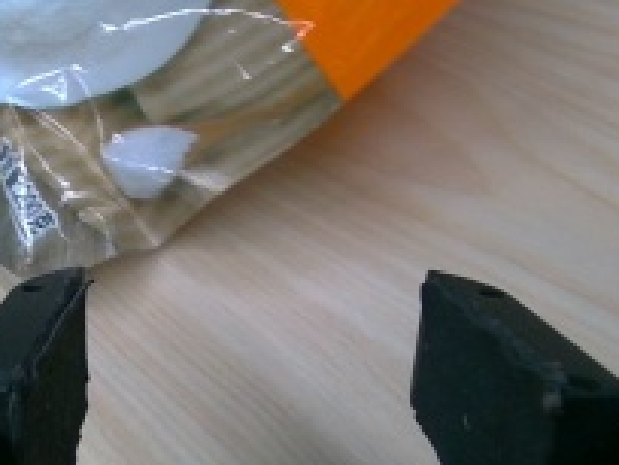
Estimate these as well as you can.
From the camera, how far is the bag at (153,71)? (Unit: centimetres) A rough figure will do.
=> Looks like 18 cm.
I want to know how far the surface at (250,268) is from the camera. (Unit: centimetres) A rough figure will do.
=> It's roughly 17 cm from the lens.
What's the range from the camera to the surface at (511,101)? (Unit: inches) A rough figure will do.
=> Maybe 8 in.
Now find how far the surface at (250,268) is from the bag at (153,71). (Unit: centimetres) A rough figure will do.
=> Best guess: 6 cm.
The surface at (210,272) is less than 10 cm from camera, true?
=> No.
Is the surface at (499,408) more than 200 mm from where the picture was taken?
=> No.
